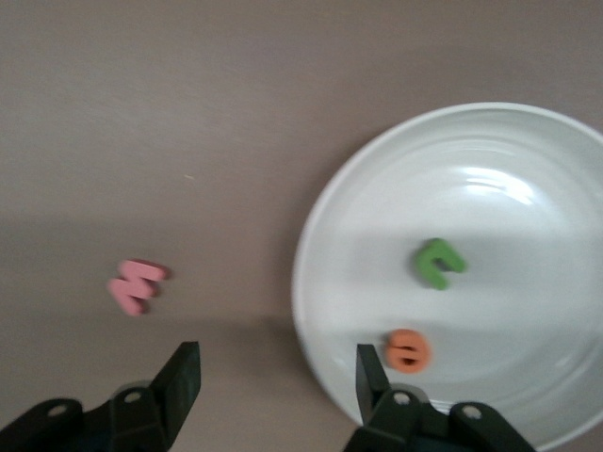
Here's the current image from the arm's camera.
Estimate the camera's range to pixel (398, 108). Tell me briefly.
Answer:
Somewhere near 0.209 metres.
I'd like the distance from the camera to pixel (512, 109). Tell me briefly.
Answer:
It's about 0.183 metres away.
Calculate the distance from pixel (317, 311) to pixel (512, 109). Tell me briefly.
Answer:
Best guess: 0.147 metres.
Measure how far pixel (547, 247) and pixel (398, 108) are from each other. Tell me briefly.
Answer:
About 0.117 metres apart.
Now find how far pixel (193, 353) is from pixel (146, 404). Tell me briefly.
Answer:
I'd say 0.038 metres.
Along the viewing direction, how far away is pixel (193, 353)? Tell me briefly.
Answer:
Close to 0.147 metres.
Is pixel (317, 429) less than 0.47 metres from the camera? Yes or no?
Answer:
Yes
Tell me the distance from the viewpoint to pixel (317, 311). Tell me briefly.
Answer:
Maybe 0.208 metres.
